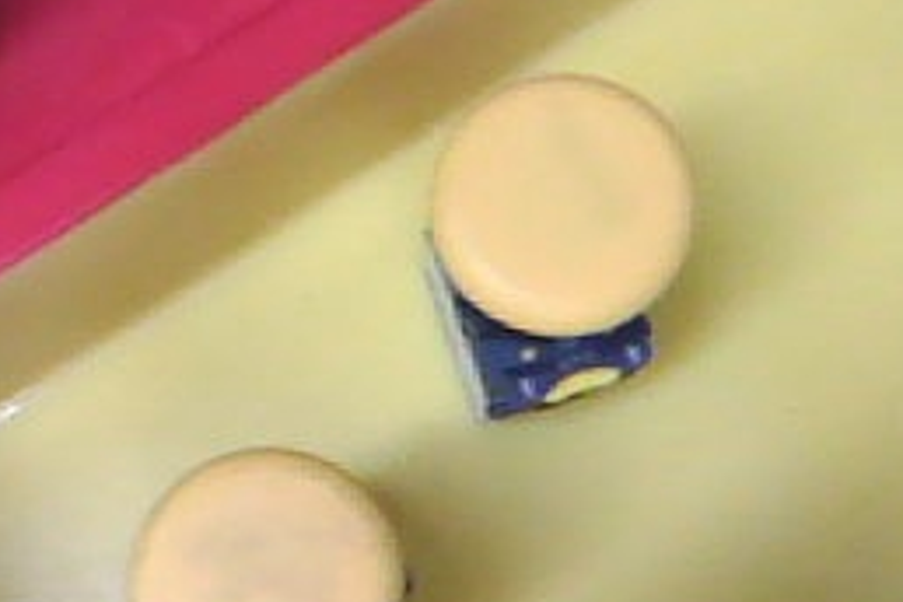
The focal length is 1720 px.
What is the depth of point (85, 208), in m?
0.289
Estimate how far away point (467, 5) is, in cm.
30.3
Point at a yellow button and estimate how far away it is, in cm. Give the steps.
Position in the image: (561, 187)
Edge pixels: (432, 204), (691, 204)
Size in the image = 691 - 432 = 259 px
Physical size ~ 3.6 cm
Distance from the camera = focal length * physical size / size in the image = 1720 * 3.6 / 259 = 23.9 cm
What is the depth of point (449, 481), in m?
0.311
